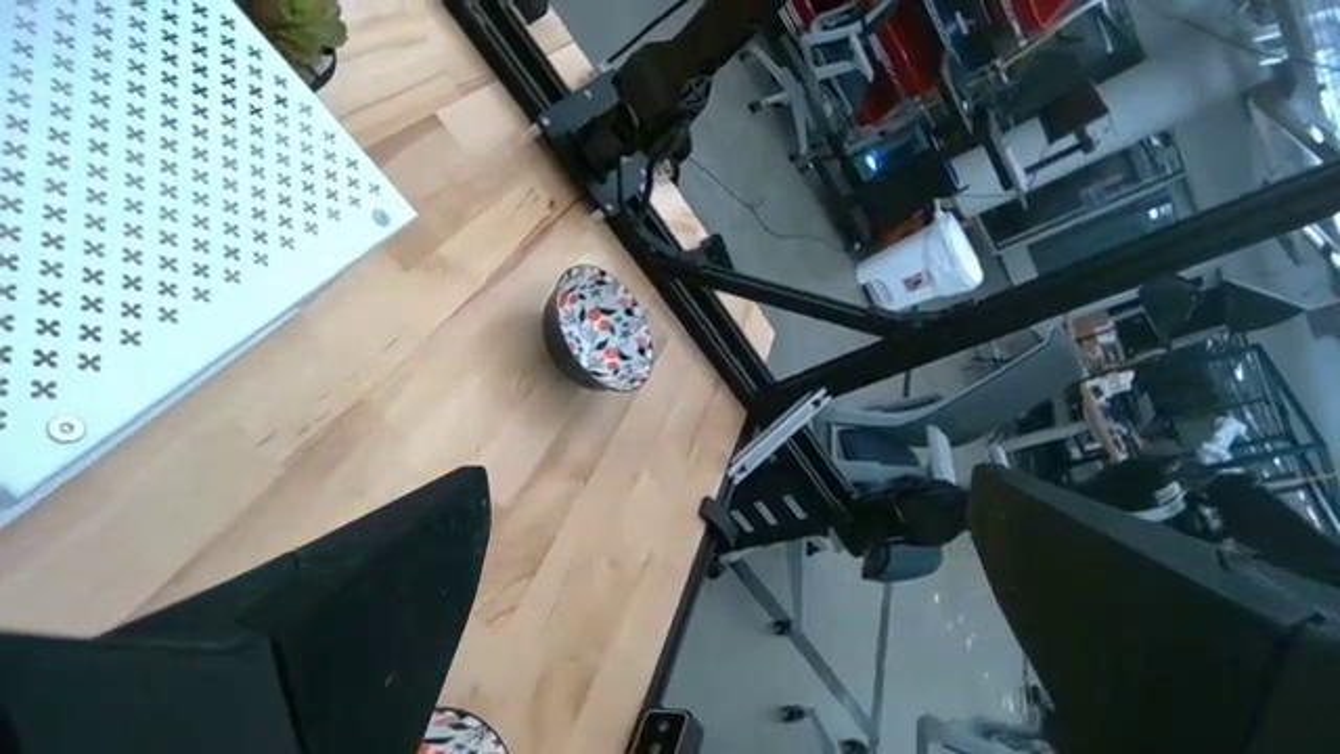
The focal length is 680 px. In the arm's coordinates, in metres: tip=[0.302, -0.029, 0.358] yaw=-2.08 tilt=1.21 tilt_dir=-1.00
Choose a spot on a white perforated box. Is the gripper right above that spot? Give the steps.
White perforated box: at (197, 200)
Spot straight below the gripper: (50, 730)
Gap right in the image: about -0.067 m (measured in the arm's xy plane; from this camera angle, the point appears right of the landing spot)
Gap up in the image: about 0.183 m
Image right, in the arm's axes = (cos(yaw), sin(yaw)) = (cos(-2.08), sin(-2.08)) = (-0.487, -0.873)
Image up, in the arm's axes = (-sin(yaw), cos(yaw)) = (0.873, -0.487)
Move = gap right * image right + gap up * image up = -0.067 * (-0.487, -0.873) + 0.183 * (0.873, -0.487) = (0.192, -0.031) m
New position = tip + move = (0.302, -0.029) + (0.192, -0.031) = (0.494, -0.060) m
Distance to move = sqrt(0.192^2 + (-0.031)^2) = 0.194 m
Lined up (within 0.02 m)? 0.194 >= 0.02, so no
